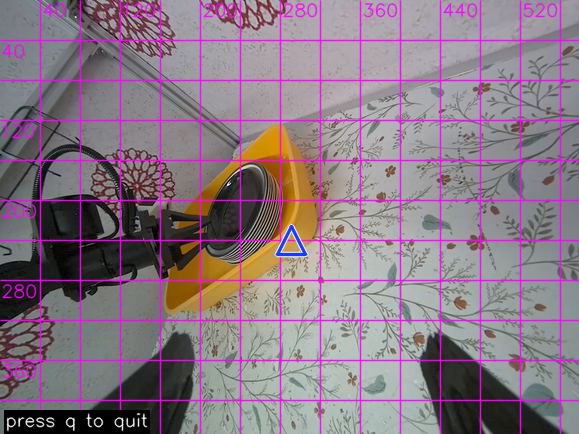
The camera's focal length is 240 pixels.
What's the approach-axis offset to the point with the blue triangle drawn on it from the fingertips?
Approximately 23.3 centimetres.
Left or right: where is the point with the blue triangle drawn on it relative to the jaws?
Hmm, left.
